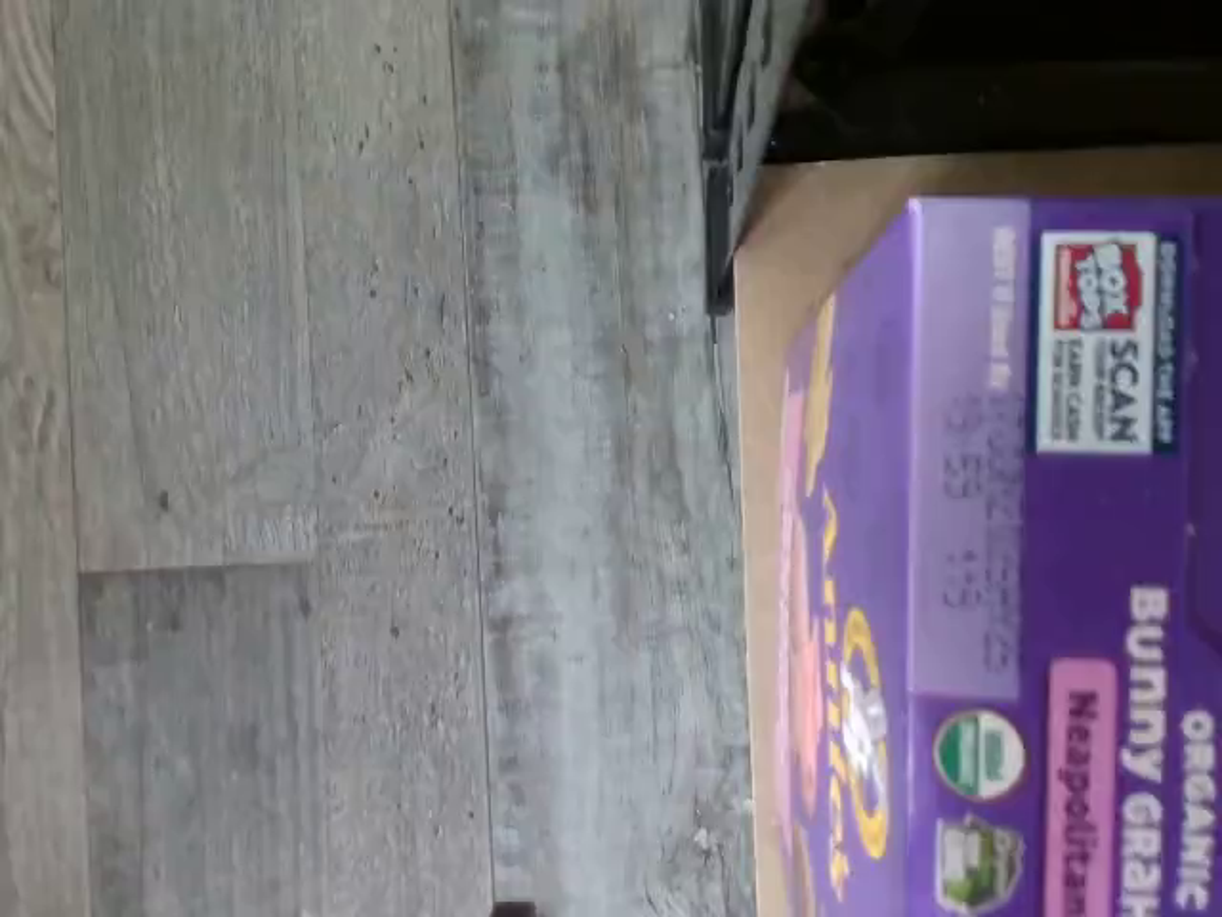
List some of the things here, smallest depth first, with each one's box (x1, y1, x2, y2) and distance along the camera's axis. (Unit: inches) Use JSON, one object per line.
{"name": "purple cracker box", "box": [775, 199, 1222, 917], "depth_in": 5.1}
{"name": "black plastic crate", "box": [703, 0, 1222, 311], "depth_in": 7.3}
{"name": "brown cardboard box", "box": [735, 147, 1222, 917], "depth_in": 13.0}

